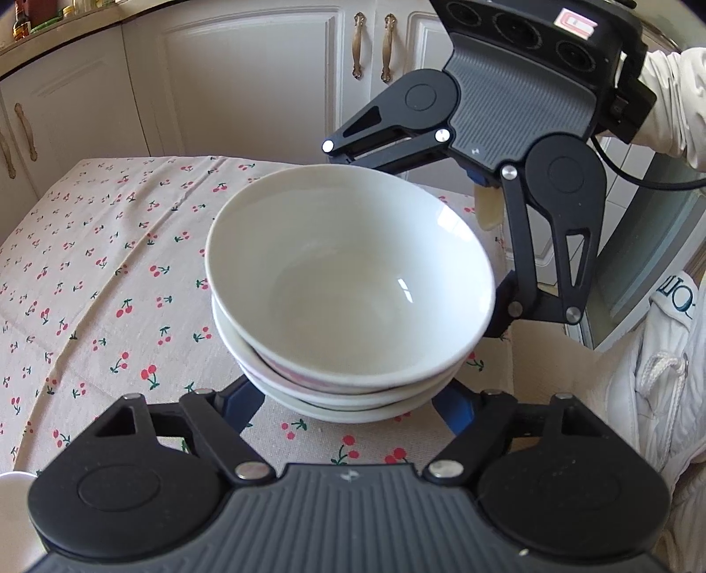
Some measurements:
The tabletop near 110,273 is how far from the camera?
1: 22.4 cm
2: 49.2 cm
1: 22.4 cm
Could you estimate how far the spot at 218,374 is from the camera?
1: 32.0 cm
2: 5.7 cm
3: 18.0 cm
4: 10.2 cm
3: 18.0 cm
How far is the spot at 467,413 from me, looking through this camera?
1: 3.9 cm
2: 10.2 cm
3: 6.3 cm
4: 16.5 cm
2: 10.2 cm
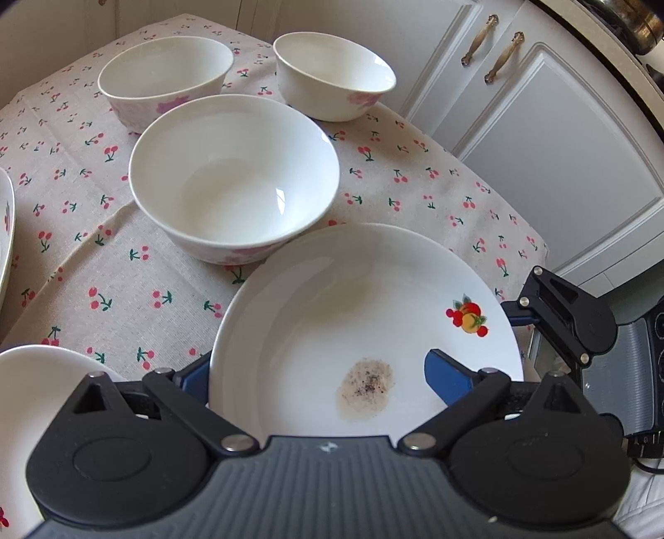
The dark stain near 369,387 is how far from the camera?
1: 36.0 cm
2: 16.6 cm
2: 16.6 cm
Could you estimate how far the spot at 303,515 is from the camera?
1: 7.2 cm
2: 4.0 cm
2: 4.0 cm
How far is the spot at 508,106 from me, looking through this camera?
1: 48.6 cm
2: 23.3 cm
1: 48.6 cm
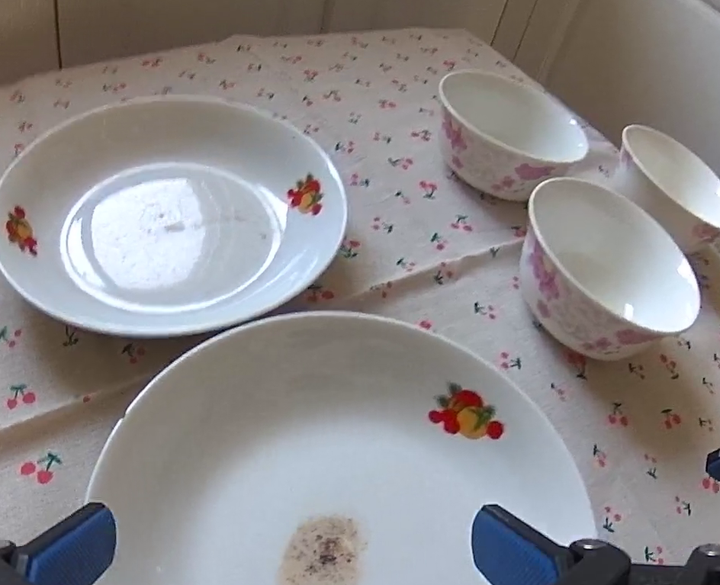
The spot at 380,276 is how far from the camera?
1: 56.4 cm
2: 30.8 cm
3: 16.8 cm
2: 30.8 cm
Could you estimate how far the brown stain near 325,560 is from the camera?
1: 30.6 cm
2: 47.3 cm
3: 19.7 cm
3: 19.7 cm
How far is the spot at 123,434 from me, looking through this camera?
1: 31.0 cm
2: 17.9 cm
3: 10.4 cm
2: 17.9 cm
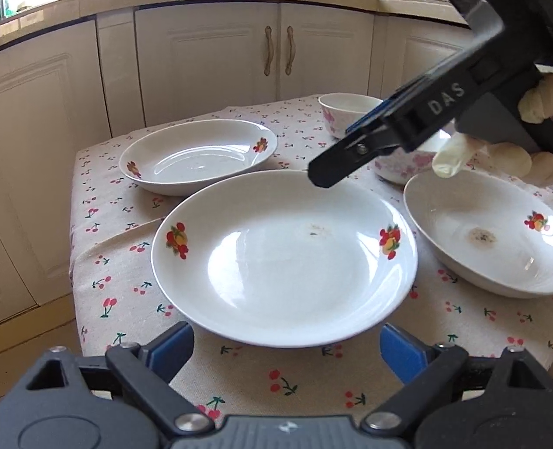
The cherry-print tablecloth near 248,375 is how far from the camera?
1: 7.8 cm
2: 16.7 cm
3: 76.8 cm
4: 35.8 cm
2: 16.7 cm
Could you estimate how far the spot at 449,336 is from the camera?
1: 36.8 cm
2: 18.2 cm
2: 18.2 cm
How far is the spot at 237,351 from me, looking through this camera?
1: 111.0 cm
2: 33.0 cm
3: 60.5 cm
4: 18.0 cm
4: 18.0 cm
